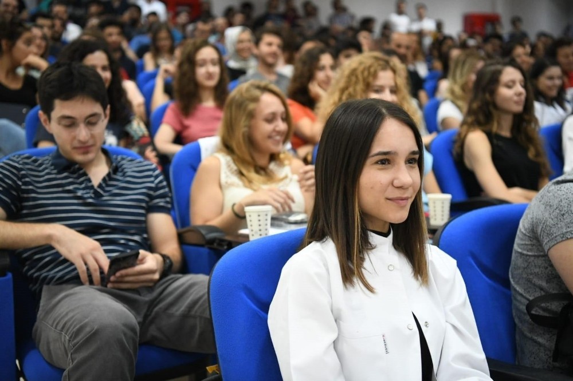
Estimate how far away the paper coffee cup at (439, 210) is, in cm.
223.4
